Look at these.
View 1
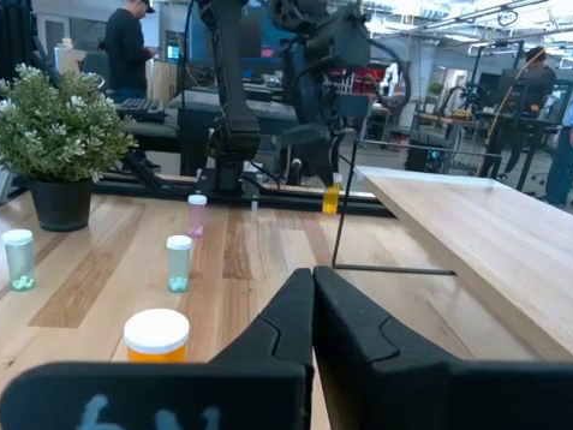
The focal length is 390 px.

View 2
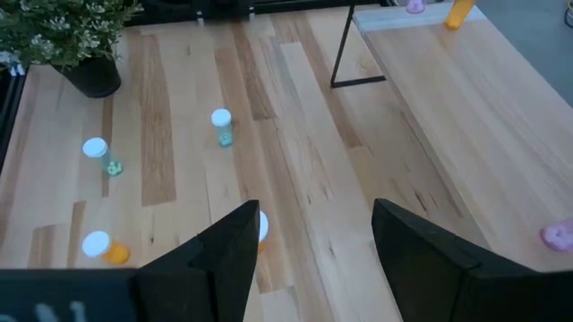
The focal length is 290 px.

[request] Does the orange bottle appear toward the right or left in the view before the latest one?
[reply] Left.
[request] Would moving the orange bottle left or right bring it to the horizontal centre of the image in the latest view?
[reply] Left.
